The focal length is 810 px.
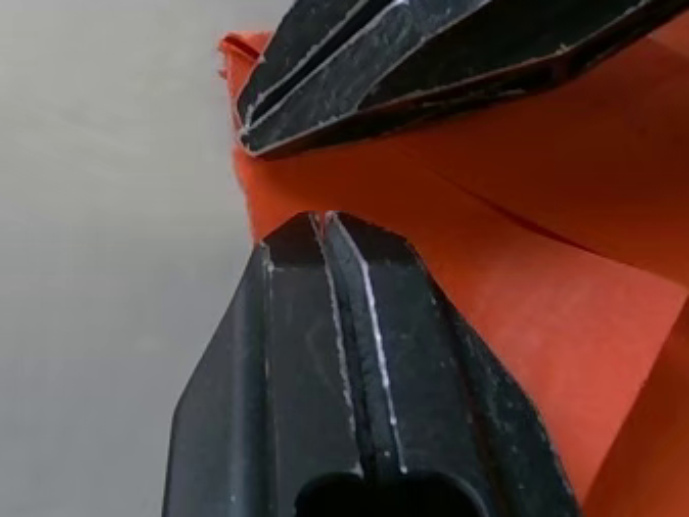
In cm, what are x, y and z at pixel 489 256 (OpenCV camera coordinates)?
(1.8, 0.0, 10.7)

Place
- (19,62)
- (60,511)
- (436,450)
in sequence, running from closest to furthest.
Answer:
1. (436,450)
2. (60,511)
3. (19,62)

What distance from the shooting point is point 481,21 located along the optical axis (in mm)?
87

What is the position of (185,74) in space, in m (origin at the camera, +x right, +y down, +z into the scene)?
(-0.023, -0.027, 0.114)

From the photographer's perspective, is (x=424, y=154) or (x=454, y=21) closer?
(x=454, y=21)

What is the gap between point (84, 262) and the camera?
0.322 ft

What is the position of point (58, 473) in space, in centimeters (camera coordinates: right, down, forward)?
(-3.0, 2.3, 8.5)

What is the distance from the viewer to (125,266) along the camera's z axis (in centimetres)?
9.9

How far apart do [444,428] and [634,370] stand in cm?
4.3

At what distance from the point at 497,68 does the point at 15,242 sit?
61mm

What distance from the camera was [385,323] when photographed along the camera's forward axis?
0.070m

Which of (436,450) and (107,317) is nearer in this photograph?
(436,450)

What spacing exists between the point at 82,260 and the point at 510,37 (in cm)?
5.7

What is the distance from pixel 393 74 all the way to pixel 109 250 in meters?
0.041

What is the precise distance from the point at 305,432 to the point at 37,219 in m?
0.054

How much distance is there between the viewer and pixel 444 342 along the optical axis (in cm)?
7.0

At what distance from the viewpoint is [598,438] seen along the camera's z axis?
0.297ft

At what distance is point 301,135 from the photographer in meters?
0.098

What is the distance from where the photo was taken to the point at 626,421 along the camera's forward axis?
0.097 metres

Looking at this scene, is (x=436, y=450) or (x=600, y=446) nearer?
(x=436, y=450)

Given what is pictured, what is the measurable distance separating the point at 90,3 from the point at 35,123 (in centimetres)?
2.3

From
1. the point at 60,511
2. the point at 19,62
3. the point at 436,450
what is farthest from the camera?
the point at 19,62

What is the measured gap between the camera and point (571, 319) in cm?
10.1
